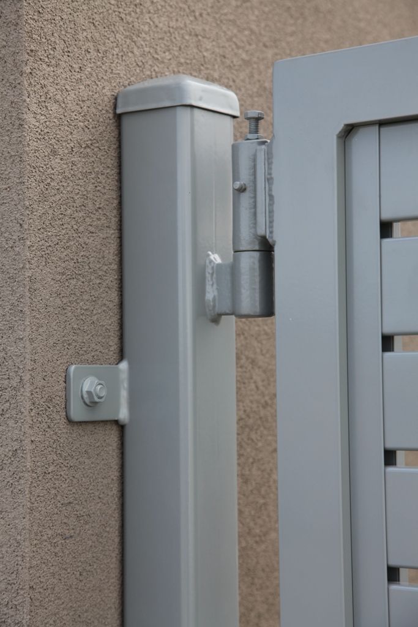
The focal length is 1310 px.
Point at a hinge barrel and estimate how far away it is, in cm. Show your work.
Pixel: (246, 243)
Endpoints: (238, 317), (258, 135)
Size in pixels = √((258 - 238)² + (317 - 135)²) = 183 px
Actual size ≈ 13.0 cm
Depth = focal length × actual size / size in pixels = 1310 × 13.0 / 183 = 93.1 cm
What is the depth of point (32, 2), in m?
0.89
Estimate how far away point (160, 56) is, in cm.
101.8
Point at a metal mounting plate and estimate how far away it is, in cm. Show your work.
Pixel: (112, 396)
Endpoints: (67, 397), (127, 389)
Size in pixels = √((127 - 67)² + (397 - 389)²) = 61 px
Actual size ≈ 4.4 cm
Depth = focal length × actual size / size in pixels = 1310 × 4.4 / 61 = 94.5 cm
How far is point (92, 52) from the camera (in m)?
0.94
